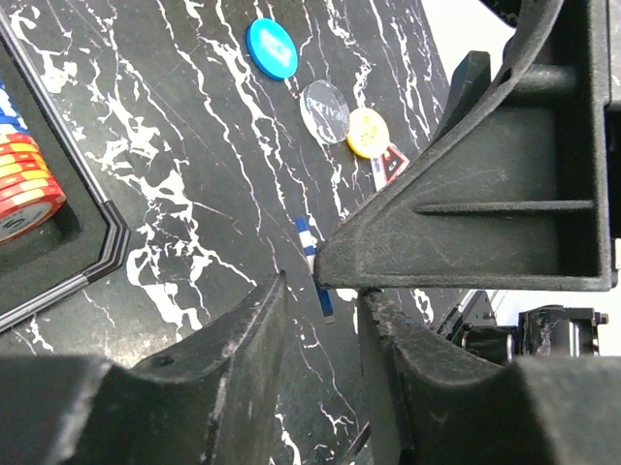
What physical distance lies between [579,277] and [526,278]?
0.013 metres

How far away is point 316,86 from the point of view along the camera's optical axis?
37.8 cm

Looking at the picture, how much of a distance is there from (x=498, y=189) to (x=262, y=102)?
0.242 m

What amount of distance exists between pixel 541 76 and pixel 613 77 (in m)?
0.019

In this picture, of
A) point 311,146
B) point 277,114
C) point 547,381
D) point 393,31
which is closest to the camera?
point 547,381

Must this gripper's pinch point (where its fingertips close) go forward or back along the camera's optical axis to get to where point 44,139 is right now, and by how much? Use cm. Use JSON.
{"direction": "forward", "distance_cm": 2.1}

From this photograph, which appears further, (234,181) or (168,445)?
(234,181)

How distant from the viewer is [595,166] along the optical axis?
0.112m

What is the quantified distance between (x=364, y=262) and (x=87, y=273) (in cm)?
11.6

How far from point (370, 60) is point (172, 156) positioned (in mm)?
283

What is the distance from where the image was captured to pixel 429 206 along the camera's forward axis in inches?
4.90

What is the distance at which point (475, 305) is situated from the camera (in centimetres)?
53.7

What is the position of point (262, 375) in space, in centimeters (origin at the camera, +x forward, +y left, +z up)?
(8.6, 1.0, -2.9)

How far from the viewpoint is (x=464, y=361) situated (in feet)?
0.243

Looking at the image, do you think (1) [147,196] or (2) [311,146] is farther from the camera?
(2) [311,146]

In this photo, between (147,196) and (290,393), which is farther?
(290,393)

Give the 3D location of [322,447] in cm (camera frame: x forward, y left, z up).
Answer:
(31.4, -1.0, -16.2)

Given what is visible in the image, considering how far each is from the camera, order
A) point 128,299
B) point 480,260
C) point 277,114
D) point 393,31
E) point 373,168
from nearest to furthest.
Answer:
point 480,260 → point 128,299 → point 277,114 → point 373,168 → point 393,31

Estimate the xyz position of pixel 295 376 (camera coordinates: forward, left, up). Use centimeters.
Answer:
(30.7, 1.1, -10.6)

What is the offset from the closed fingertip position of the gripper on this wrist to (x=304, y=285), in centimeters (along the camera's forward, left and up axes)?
(18.0, 0.8, -2.2)

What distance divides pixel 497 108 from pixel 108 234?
0.518 ft

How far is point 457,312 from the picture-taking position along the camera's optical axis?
1.649 feet

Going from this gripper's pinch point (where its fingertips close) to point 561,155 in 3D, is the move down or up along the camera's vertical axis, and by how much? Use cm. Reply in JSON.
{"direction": "up", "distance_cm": 4.3}

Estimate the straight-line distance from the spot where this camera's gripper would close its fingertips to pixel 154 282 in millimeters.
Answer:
133

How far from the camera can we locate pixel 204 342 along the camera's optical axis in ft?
0.289

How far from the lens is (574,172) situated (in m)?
0.120

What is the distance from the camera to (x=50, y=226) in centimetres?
18.0
